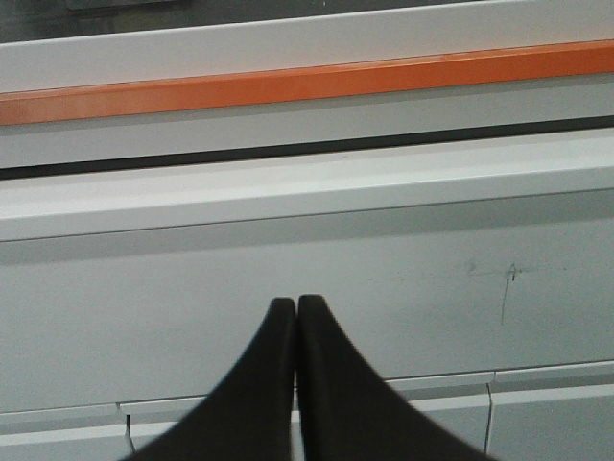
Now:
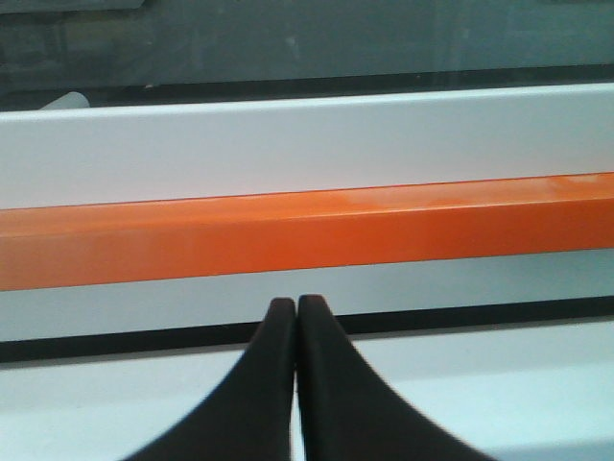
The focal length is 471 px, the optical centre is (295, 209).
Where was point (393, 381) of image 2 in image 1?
[373, 163]
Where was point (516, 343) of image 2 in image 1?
[443, 149]
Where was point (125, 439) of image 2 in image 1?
[239, 184]
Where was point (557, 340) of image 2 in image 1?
[467, 147]
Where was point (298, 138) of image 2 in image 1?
[321, 32]
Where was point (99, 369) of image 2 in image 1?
[220, 166]
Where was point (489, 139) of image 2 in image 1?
[419, 30]
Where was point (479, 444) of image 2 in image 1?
[412, 179]
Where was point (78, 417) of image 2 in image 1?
[214, 179]
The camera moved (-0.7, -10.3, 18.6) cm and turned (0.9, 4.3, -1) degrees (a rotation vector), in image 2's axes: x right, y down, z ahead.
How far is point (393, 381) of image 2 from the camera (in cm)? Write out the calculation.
In image 1: (373, 163)
Lens distortion: small
Corrected for the turn = (373, 163) rotated by (-0.9, -4.3, 1) degrees = (338, 172)
Shift in y = 172 - 381 = -209 px
Pixels from centre = 172 - 209 = -37 px
Depth = (focal length * move down - pixels from centre * move ahead) / shift = (471 * (-10.3) - (-37) * 18.6) / (-209) = (-4851.3 - (-688.2)) / (-209) = -4163.1 / (-209) = 19.9 cm
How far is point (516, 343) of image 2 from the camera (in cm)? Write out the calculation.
In image 1: (443, 149)
Lens distortion: small
Corrected for the turn = (443, 149) rotated by (-0.9, -4.3, 1) degrees = (406, 160)
Shift in y = 160 - 343 = -183 px
Pixels from centre = 160 - 209 = -49 px
Depth = (focal length * move down - pixels from centre * move ahead) / shift = (471 * (-10.3) - (-49) * 18.6) / (-183) = (-4851.3 - (-911.4)) / (-183) = -3939.9 / (-183) = 21.5 cm
